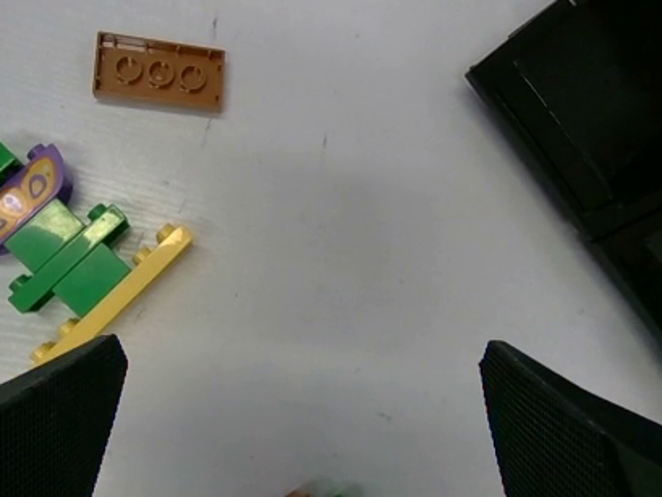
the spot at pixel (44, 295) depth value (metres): 0.290
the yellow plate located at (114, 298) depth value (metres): 0.291
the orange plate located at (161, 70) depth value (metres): 0.332
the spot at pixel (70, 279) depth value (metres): 0.289
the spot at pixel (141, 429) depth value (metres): 0.319
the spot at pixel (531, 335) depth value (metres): 0.380
